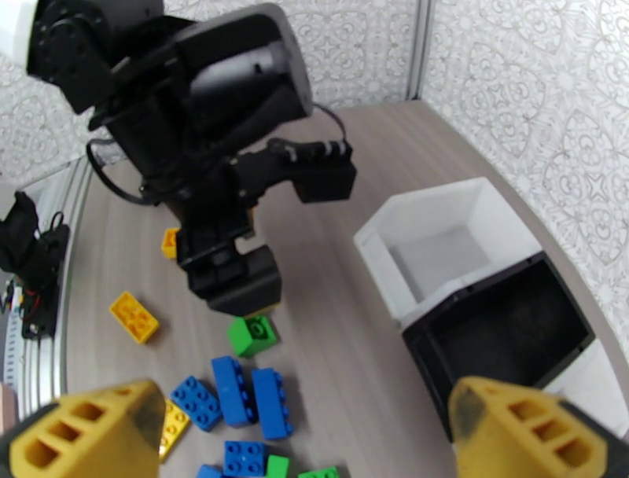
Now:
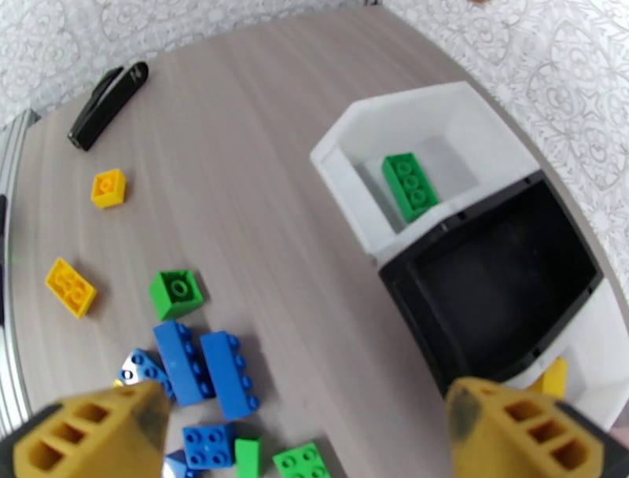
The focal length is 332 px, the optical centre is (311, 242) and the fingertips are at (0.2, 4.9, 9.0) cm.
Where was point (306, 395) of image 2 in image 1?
[332, 429]
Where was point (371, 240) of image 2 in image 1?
[397, 307]
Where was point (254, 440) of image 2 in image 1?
[285, 457]
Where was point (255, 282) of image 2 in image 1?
[300, 335]
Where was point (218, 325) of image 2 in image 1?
[264, 364]
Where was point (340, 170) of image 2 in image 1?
[376, 252]
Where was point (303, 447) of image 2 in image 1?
[325, 469]
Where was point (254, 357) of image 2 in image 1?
[292, 394]
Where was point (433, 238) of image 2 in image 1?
[446, 307]
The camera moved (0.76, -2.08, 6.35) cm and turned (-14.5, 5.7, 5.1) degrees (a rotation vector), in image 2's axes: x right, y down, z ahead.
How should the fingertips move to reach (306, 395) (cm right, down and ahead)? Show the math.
Same point in image 1: (332, 429)
Lens distortion: too large to triangulate
Depth ≈ 23.4 cm
Right of the camera ≈ -0.4 cm
Down from the camera ≈ 11.8 cm
Offset = (right, down, depth) - fingertips = (-0.4, 11.8, 23.4) - (0.2, 4.9, 9.0) = (-0.6, 6.9, 14.4) cm
Would closing now pinch that exact spot? no
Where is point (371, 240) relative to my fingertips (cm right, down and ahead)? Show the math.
Same point in image 1: (397, 307)
Lens distortion: small, but there's too little parallax to triangulate reliably
Depth ≈ 25.3 cm
Right of the camera = (x - centre x) · depth / focal length = (371 - 311) · 25.3 / 332 = 4.6 cm
Down from the camera = (y - centre y) · depth / focal length = (240 - 242) · 25.3 / 332 = -0.2 cm
Offset = (right, down, depth) - fingertips = (4.6, -0.2, 25.3) - (0.2, 4.9, 9.0) = (4.4, -5.1, 16.3) cm
Would closing now pinch that exact spot? no
